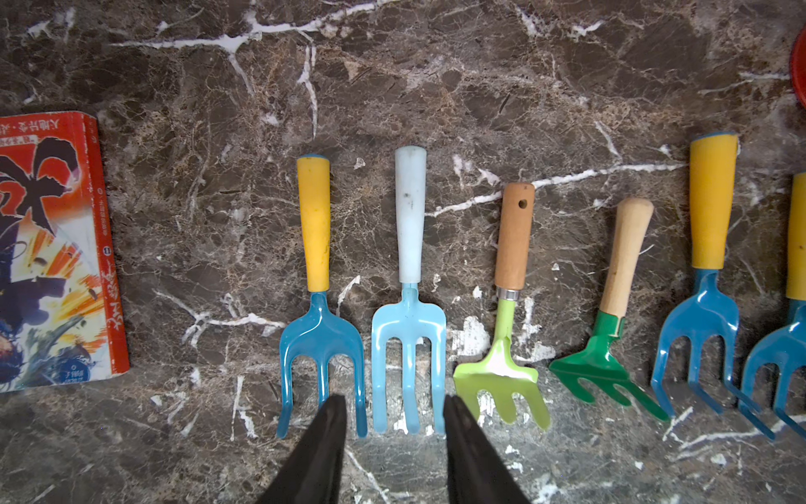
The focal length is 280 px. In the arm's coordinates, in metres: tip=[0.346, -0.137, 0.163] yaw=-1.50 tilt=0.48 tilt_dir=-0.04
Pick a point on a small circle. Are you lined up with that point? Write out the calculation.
Small circle: pixel (106, 250)
Where the gripper would land: (384, 318)
Offset right in the image: about -0.230 m
Offset up in the image: about 0.054 m
Image right, in the arm's axes = (cos(yaw), sin(yaw)) = (cos(-1.50), sin(-1.50)) = (0.071, -0.997)
Image up, in the arm's axes = (-sin(yaw), cos(yaw)) = (0.997, 0.071)
Move = offset right * image right + offset up * image up = -0.230 * (0.071, -0.997) + 0.054 * (0.997, 0.071) = (0.038, 0.233) m
Target = tip + move = (0.346, -0.137) + (0.038, 0.233) = (0.384, 0.096) m
Length of the move = sqrt(0.038^2 + 0.233^2) = 0.236 m
Lined up (within 0.02 m)? 0.236 >= 0.02, so no
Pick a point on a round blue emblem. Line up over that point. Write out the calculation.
Round blue emblem: pixel (74, 376)
Where the gripper would land: (384, 318)
Offset right in the image: about -0.252 m
Offset up in the image: about -0.041 m
Image right, in the arm's axes = (cos(yaw), sin(yaw)) = (cos(-1.50), sin(-1.50)) = (0.071, -0.997)
Image up, in the arm's axes = (-sin(yaw), cos(yaw)) = (0.997, 0.071)
Move = offset right * image right + offset up * image up = -0.252 * (0.071, -0.997) + (-0.041) * (0.997, 0.071) = (-0.059, 0.248) m
Target = tip + move = (0.346, -0.137) + (-0.059, 0.248) = (0.287, 0.111) m
Length of the move = sqrt((-0.059)^2 + 0.248^2) = 0.255 m
Lined up before moving (within 0.02 m)? 0.255 >= 0.02, so no
